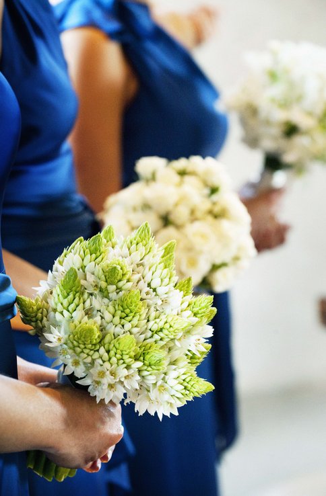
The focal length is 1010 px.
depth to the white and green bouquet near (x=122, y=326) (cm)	115.7
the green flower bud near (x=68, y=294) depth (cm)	116.3
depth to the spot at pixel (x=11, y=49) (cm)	158.0
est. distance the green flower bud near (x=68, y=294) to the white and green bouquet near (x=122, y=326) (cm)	7.3
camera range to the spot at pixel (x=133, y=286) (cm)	116.4
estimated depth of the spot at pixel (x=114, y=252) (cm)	118.1
